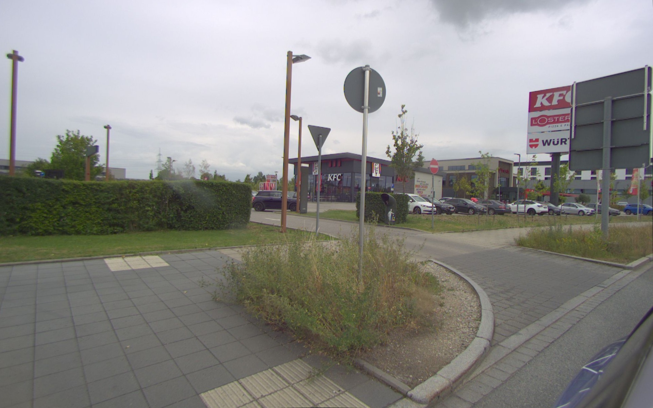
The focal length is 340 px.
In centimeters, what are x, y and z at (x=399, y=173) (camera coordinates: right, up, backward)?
(403, 135, -1756)

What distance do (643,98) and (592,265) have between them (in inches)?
337

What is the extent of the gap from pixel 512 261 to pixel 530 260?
2.60 feet

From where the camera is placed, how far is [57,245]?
21.9 feet

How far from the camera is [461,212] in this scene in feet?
106

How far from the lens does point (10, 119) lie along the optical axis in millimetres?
11861

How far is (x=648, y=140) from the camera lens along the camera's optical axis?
39.6 ft

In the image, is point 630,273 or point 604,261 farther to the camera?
point 604,261

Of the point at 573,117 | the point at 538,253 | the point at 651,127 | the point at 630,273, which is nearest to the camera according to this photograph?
the point at 630,273

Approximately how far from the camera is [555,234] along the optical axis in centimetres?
1022

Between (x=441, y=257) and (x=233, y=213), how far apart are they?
6.59 m

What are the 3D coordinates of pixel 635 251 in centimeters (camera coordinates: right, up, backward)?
(881, -140, -950)

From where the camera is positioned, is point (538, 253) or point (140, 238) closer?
point (140, 238)

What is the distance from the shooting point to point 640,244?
1039cm

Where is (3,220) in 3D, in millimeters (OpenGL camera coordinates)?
(-7419, -468, -7870)

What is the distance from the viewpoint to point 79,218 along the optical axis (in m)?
8.71

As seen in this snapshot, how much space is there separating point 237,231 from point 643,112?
14837 mm

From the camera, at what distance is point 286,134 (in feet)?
37.2

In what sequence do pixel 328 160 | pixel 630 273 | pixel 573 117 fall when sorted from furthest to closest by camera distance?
1. pixel 328 160
2. pixel 573 117
3. pixel 630 273

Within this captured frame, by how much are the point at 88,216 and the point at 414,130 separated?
573 inches

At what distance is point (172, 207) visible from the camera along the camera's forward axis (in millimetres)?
10161

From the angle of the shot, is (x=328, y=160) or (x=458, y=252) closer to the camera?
(x=458, y=252)

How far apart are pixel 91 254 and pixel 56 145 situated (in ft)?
77.8
